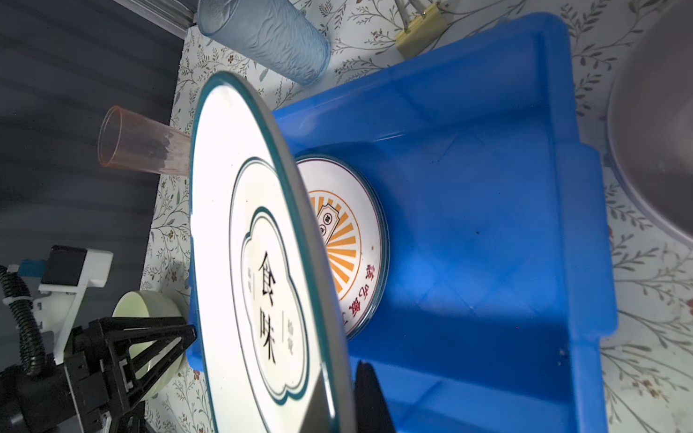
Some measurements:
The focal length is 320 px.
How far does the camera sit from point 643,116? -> It's roughly 19.3 cm from the lens.
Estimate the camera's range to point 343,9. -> Looks like 39.5 cm.
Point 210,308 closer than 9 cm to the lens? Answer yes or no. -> no
